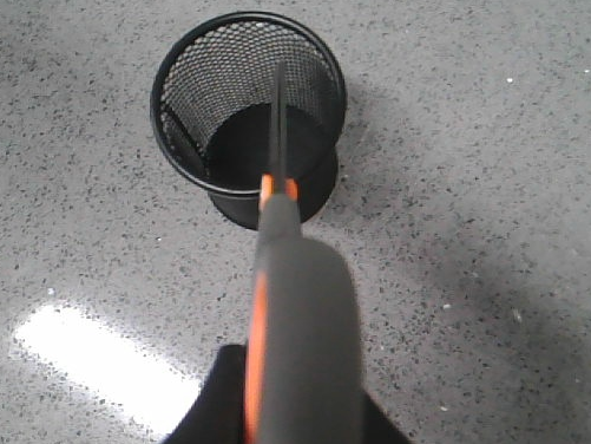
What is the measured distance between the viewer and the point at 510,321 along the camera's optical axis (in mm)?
326

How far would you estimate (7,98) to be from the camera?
37.6cm

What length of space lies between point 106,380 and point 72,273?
68 mm

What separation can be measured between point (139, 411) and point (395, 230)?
0.180 m

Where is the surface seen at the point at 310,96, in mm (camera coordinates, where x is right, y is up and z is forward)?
(8, 68, 315)

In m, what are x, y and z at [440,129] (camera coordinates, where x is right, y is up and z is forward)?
(0.088, 0.056, 0.355)

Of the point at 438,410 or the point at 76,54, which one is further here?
the point at 76,54

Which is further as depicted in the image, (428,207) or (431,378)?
(428,207)

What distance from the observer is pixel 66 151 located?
14.39 inches

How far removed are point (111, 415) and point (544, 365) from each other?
242 mm

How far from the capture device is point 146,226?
0.351 meters

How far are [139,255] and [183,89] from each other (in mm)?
112

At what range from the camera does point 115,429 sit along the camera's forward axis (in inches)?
12.80

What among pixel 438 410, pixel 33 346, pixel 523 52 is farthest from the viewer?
pixel 523 52

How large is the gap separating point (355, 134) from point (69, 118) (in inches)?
7.23

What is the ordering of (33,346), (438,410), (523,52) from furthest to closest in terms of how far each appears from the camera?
(523,52) → (33,346) → (438,410)

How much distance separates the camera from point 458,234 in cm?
33.9

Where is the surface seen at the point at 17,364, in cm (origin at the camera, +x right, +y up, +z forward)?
(-16.4, -8.4, 33.7)

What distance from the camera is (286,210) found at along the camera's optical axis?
12.2 cm

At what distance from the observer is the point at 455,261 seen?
0.336 m

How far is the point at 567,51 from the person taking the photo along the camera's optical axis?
1.186 ft

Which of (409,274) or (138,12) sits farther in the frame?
(138,12)

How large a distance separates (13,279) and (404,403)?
242mm
